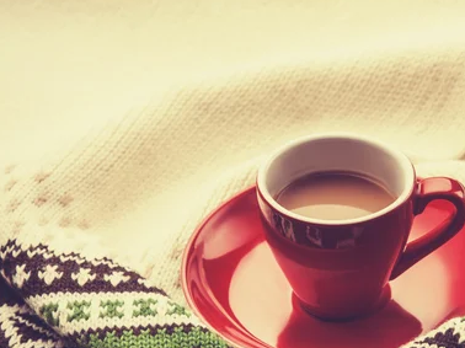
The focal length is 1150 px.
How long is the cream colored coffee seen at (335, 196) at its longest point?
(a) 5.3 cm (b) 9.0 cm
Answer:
(a)
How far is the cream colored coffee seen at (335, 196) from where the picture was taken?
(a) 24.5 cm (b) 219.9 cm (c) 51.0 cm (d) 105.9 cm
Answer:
(c)
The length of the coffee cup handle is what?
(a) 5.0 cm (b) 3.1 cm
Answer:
(a)
